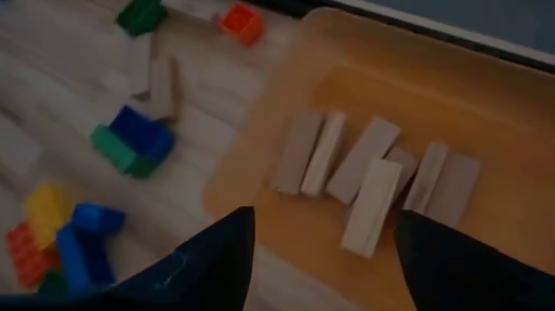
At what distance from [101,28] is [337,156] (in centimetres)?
35.1

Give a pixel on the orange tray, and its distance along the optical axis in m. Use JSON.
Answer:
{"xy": [509, 126], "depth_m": 0.266}

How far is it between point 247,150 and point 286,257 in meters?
0.105

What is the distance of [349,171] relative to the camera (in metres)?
0.278

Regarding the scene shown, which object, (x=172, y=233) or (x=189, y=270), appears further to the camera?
(x=172, y=233)

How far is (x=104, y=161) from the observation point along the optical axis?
38.6 centimetres

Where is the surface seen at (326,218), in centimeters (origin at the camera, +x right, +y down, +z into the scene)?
(4.1, 5.3, 29.2)

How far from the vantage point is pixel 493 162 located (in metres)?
0.263

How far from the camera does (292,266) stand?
29.0 cm

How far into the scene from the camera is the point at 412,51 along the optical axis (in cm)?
26.8

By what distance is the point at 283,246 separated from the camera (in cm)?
29.7

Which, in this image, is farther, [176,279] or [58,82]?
[58,82]

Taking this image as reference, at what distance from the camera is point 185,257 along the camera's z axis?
7.2 centimetres

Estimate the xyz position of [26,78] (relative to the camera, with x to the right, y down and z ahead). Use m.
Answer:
(-0.324, -0.100, 0.468)

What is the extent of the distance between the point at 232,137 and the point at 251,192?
0.199 feet

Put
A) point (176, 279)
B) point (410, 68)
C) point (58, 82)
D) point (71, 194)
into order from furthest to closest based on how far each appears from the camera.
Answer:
point (58, 82) > point (71, 194) > point (410, 68) > point (176, 279)

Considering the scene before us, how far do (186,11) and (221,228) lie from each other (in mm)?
349

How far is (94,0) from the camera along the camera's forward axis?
47.4cm
